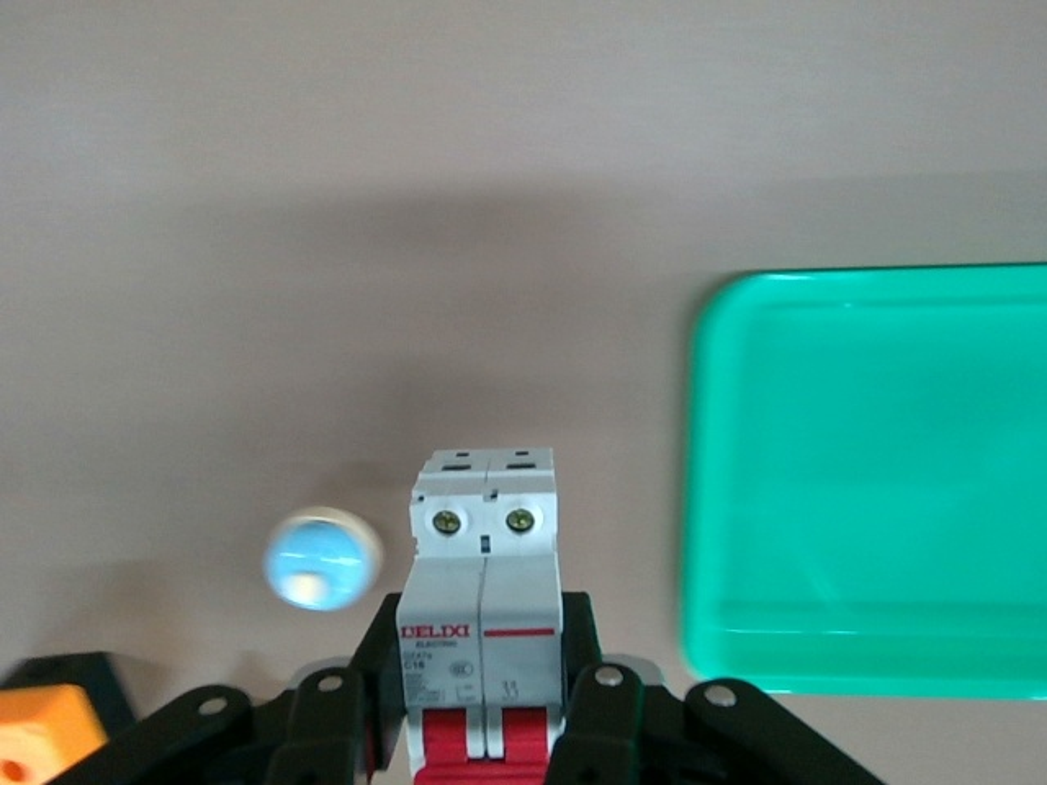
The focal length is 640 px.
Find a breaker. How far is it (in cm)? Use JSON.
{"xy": [481, 609], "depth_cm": 14.0}
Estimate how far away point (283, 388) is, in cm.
37.6
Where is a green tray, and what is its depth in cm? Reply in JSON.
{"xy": [867, 502], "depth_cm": 37.3}
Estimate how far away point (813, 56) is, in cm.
29.7
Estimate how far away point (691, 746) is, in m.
0.103
